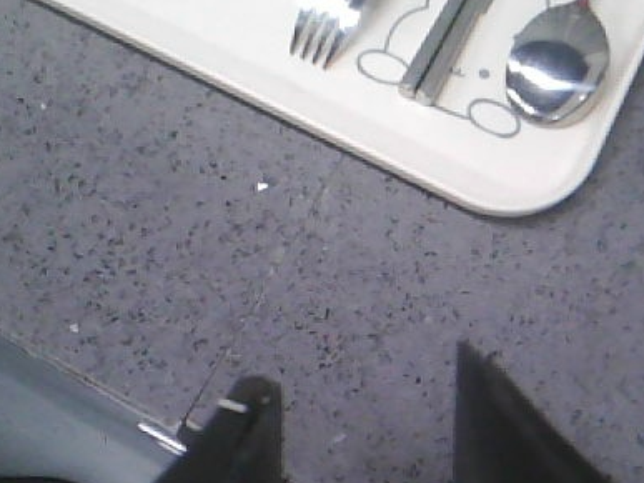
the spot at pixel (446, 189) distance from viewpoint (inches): 11
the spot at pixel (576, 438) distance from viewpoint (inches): 10
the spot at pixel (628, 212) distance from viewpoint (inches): 11
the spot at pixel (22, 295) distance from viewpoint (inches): 11
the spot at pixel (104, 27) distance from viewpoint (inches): 12
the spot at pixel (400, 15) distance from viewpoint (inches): 13
